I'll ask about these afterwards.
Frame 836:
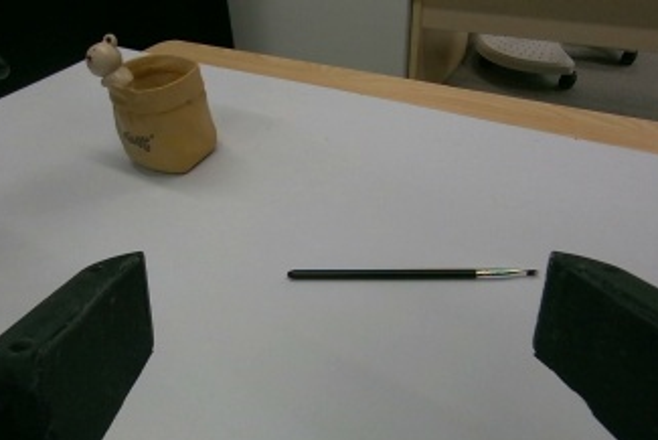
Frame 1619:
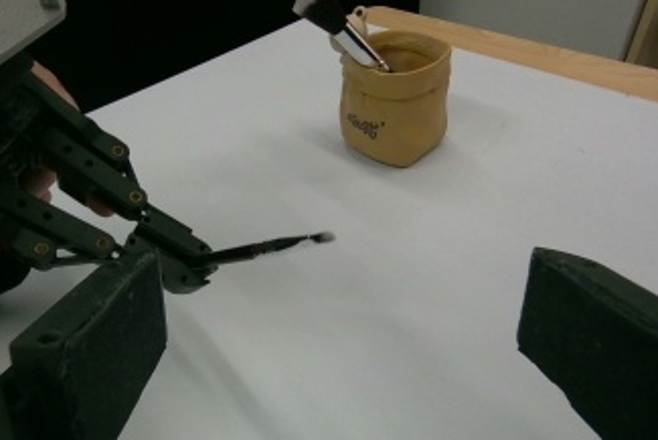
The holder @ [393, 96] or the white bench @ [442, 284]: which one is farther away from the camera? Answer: holder
